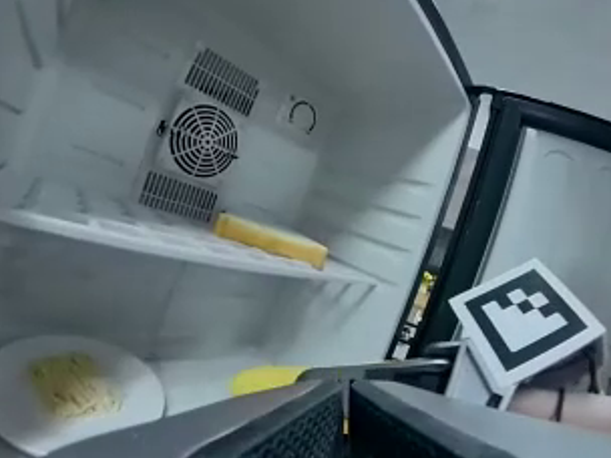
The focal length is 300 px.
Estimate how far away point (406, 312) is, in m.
0.32
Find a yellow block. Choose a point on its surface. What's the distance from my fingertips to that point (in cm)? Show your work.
Where the fingertips would meet: at (361, 364), depth ≈ 11.0 cm
Yellow block: at (278, 242), depth ≈ 27.3 cm
Ahead = object depth − fingertip depth = 27.3 − 11.0 = 16.3 cm
Right of the fingertips ≈ -6.5 cm
Down from the fingertips ≈ -3.8 cm
Total distance = √(ahead² + right² + down²) = √(16.3² + (-6.5)² + (-3.8)²) = 18.0 cm
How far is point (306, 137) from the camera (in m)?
0.41
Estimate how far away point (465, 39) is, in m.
2.39
